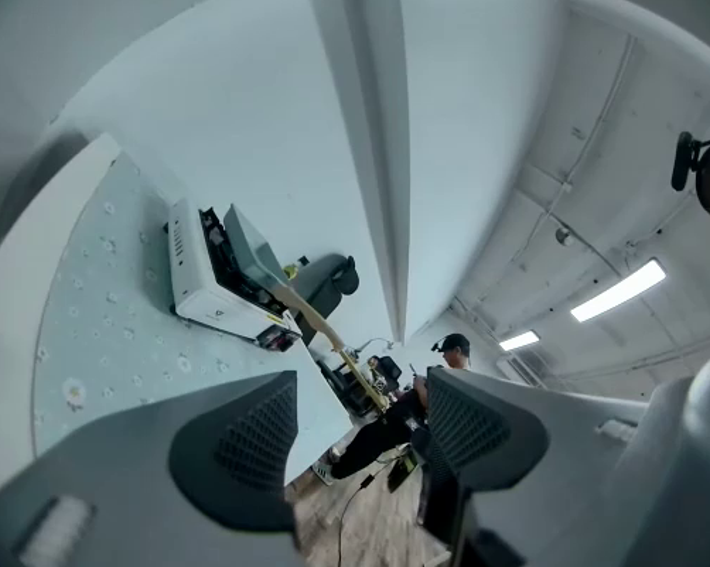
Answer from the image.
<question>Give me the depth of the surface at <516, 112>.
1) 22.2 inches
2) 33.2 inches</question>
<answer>2) 33.2 inches</answer>
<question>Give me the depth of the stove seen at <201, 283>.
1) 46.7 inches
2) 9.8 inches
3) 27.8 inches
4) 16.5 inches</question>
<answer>2) 9.8 inches</answer>
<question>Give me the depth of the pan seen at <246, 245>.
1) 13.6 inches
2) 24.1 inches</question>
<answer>1) 13.6 inches</answer>
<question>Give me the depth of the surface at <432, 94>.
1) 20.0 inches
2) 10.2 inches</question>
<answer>1) 20.0 inches</answer>
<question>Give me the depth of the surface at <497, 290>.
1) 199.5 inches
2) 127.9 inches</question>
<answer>2) 127.9 inches</answer>
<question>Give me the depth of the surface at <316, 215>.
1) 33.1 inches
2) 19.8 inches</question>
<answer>1) 33.1 inches</answer>
